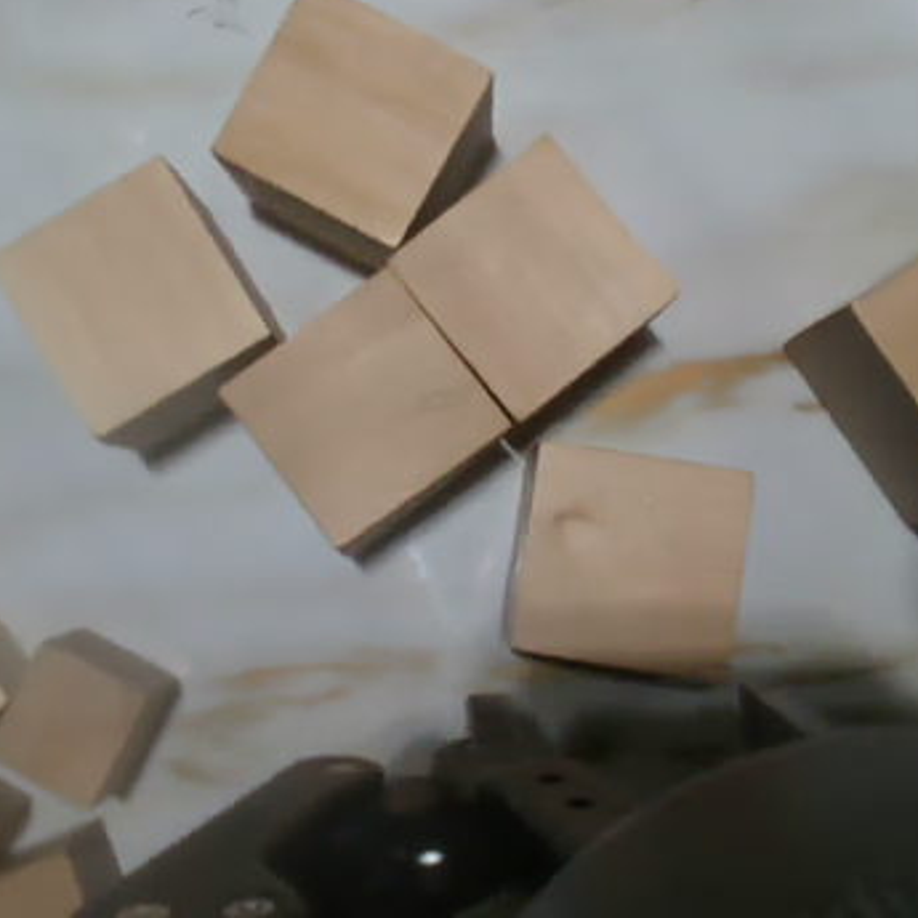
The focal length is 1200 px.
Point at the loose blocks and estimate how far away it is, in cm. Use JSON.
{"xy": [405, 360], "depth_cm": 27.8}
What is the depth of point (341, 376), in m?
0.28
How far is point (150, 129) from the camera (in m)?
0.33
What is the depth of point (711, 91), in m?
0.33
